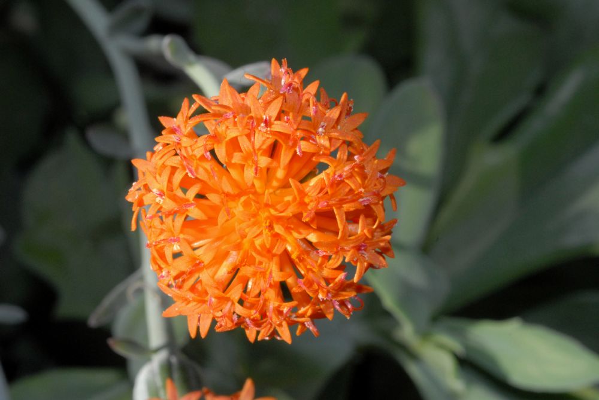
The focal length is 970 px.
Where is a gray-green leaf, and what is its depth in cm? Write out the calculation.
Location: (414, 153)
Opposite edges: (410, 79), (415, 246)
Apparent size = √((415 - 410)² + (246 - 79)²) = 167 px
Physical size ≈ 1.9 cm
Depth = focal length · physical size / apparent size = 970 · 1.9 / 167 = 11.0 cm
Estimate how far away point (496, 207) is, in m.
0.118
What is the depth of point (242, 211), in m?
0.086
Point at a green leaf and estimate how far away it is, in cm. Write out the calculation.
Location: (73, 229)
Opposite edges: (66, 137), (86, 317)
Apparent size = √((86 - 66)² + (317 - 137)²) = 181 px
Physical size ≈ 2.3 cm
Depth = focal length · physical size / apparent size = 970 · 2.3 / 181 = 12.3 cm
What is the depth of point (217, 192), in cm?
8.7
